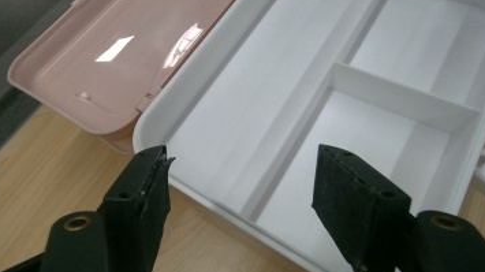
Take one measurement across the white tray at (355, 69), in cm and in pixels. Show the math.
Physical span ≈ 16.1 cm
Opposite edges: (224, 16), (472, 171)
Span in the image = √((472 − 224)² + (171 − 16)²) = 292 px
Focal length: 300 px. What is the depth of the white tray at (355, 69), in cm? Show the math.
Distance = focal length × physical span / span in the image = 300 × 16.1 / 292 = 16.5 cm
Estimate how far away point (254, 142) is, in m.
0.182
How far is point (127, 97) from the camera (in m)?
0.233
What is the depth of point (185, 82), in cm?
19.0
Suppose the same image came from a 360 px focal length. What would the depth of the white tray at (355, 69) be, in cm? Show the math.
Distance = focal length × physical span / span in the image = 360 × 16.1 / 292 = 19.8 cm
